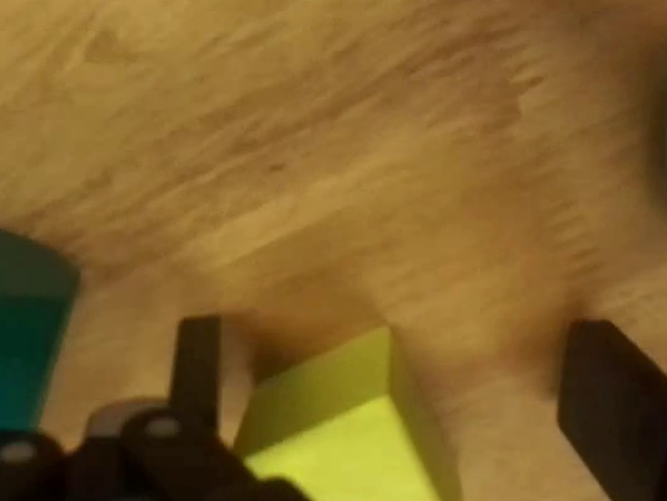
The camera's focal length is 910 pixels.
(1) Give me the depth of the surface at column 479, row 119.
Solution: 163 millimetres
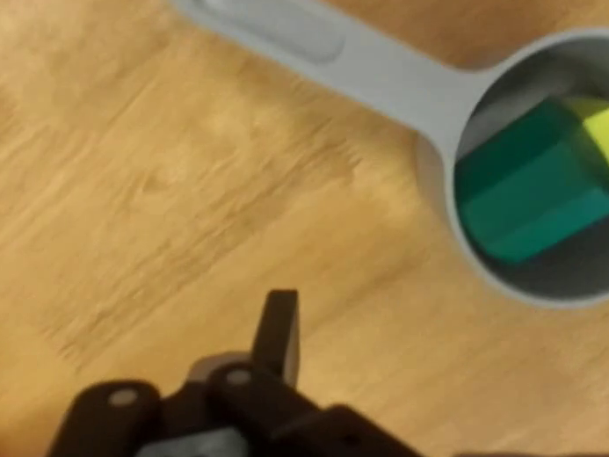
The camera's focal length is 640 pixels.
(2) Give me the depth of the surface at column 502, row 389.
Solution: 273 millimetres
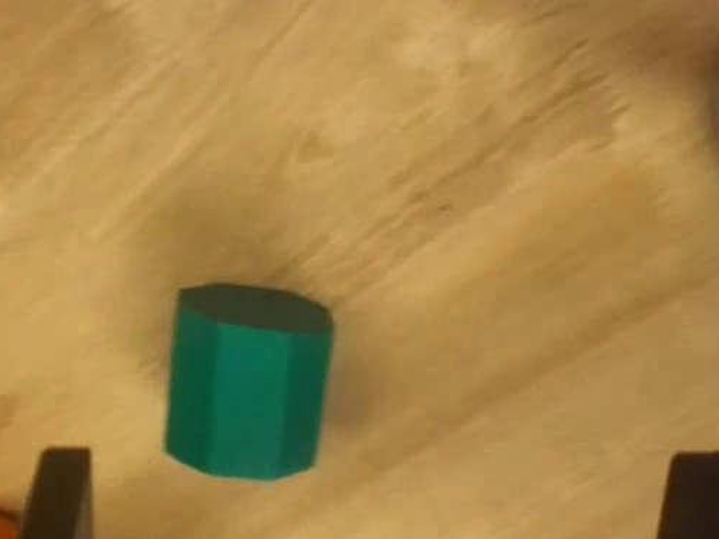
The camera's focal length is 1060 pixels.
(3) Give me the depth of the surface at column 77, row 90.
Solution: 256 millimetres
